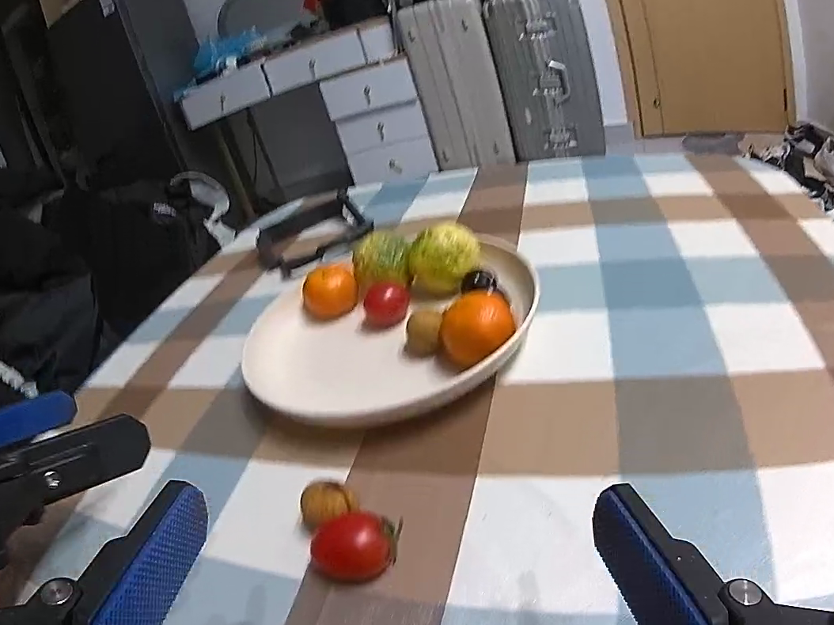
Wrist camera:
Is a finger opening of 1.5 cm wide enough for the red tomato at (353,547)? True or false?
False.

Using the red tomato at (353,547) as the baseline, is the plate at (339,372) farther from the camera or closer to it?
Farther.

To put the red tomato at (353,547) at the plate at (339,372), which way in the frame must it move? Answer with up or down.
Up.

